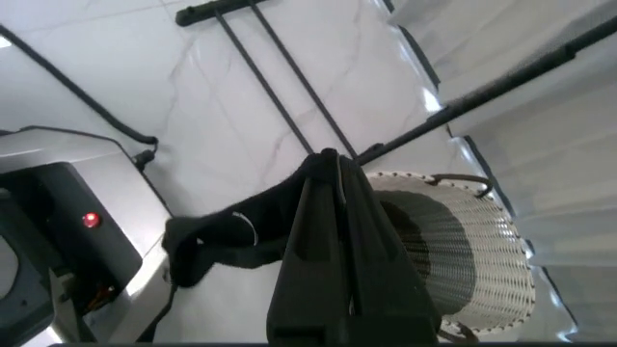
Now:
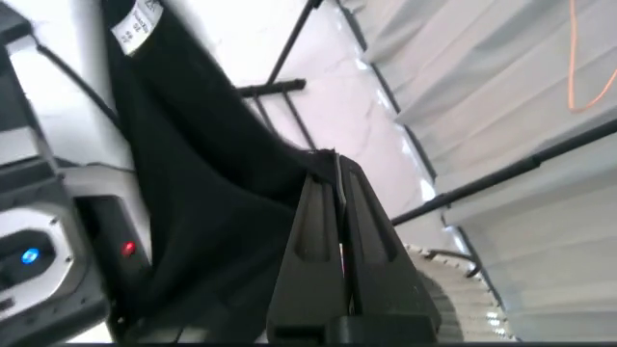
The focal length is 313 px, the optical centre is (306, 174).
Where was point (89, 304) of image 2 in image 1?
[31, 308]
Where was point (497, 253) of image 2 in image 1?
[508, 159]
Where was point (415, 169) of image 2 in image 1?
[416, 77]
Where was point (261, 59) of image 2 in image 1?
out of view
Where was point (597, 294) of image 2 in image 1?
[616, 191]
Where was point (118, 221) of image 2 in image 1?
[74, 191]
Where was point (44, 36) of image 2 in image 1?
out of view
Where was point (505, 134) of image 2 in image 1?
[521, 21]
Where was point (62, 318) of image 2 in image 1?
[0, 328]
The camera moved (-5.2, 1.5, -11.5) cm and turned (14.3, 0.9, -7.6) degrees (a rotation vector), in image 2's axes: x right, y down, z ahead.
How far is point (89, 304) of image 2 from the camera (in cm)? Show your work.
In image 1: (31, 308)
Lens distortion: small
Corrected for the turn = (31, 308) rotated by (-14.3, -0.9, 7.6) degrees = (-41, 370)
Parallax in x = -41 - 89 = -130 px
Pixels from centre = -41 - 306 = -347 px
Depth = (focal length * move right - pixels from centre * move ahead) / parallax = (313 * (-5.2) - (-347) * (-11.5)) / (-130) = (-1627.6 - 3990.5) / (-130) = -5618.1 / (-130) = 43.2 cm
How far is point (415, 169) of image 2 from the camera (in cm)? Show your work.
In image 1: (416, 77)
Lens distortion: small
Corrected for the turn = (416, 77) rotated by (-14.3, -0.9, 7.6) degrees = (413, 172)
Parallax in y = 172 - 169 = 3 px, too small to triangulate
Depth by eye ≈ 154.3 cm
